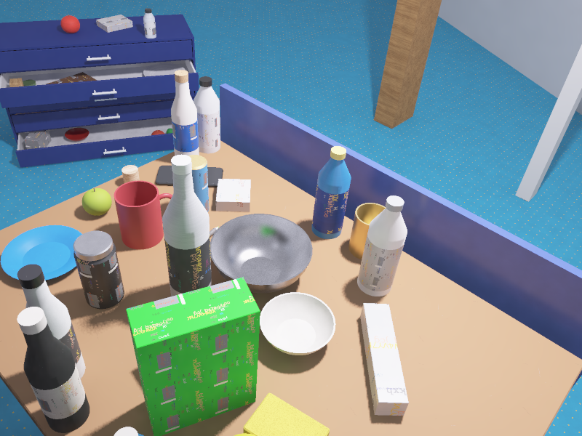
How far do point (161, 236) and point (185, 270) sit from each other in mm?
215

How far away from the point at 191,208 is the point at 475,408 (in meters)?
0.557

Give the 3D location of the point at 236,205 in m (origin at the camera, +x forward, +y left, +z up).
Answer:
(1.165, 0.120, 0.028)

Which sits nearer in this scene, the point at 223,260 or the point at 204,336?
the point at 204,336

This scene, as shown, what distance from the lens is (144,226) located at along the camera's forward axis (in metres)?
1.030

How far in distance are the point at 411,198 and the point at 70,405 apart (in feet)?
2.398

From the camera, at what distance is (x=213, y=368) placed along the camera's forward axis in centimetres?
72.2

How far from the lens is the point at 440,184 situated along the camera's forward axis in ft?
8.627

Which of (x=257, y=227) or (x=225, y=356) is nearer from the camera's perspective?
(x=225, y=356)

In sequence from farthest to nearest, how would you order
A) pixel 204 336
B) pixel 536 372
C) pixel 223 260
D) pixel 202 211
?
pixel 223 260, pixel 536 372, pixel 202 211, pixel 204 336

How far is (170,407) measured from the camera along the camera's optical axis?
2.422ft

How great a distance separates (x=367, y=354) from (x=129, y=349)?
402mm

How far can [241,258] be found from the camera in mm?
1058

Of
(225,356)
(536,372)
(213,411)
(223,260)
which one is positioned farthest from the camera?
(223,260)

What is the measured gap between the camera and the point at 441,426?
818 millimetres

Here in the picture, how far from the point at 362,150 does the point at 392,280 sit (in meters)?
1.889

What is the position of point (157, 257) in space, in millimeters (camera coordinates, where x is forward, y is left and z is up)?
(1052, 267, -79)

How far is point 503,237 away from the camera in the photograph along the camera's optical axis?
0.985 meters

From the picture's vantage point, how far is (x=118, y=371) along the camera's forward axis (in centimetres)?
85.2

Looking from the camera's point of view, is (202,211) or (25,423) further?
(25,423)

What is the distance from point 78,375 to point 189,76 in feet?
6.434

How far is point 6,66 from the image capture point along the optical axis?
7.595ft

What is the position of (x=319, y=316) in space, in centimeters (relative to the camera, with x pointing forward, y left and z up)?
(94.2, -5.2, -17.7)
